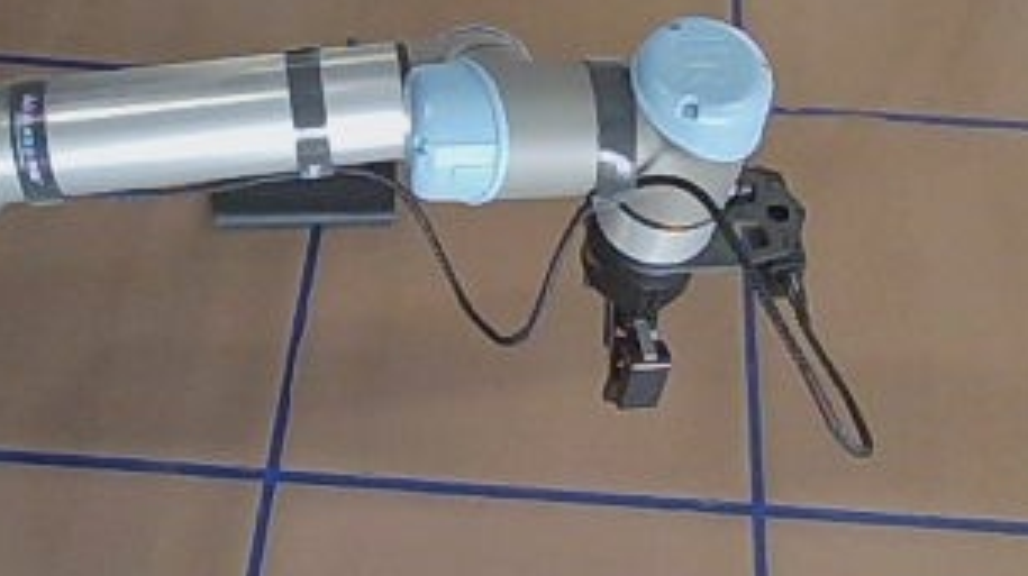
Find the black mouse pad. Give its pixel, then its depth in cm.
(298, 200), 115.1 cm
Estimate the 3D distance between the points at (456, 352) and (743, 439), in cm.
25.4
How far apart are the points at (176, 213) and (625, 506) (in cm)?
48.9
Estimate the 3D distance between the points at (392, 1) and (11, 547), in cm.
63.3
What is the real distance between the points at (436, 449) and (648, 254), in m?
0.38
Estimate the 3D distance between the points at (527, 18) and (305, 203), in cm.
31.8
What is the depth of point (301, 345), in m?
1.09
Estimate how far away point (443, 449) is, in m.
1.03
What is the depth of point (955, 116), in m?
1.23
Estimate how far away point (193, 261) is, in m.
1.14
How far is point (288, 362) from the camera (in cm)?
108.3
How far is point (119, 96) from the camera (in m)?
0.74
